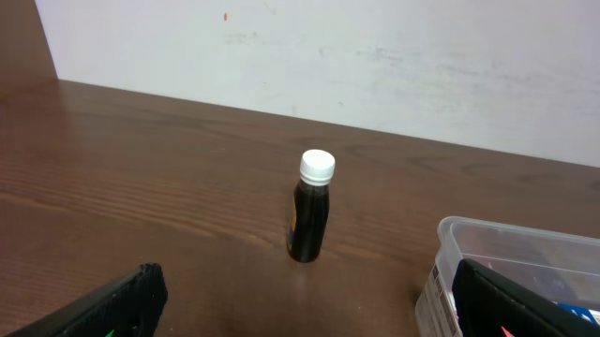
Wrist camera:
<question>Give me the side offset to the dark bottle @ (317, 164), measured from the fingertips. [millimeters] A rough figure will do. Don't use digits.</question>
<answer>Right thirteen millimetres.</answer>
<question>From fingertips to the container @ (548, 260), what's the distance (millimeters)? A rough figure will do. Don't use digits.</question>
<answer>Two hundred fifty-eight millimetres.</answer>
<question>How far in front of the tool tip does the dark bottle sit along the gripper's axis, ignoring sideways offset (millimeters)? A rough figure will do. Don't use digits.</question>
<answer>One hundred sixty-five millimetres.</answer>
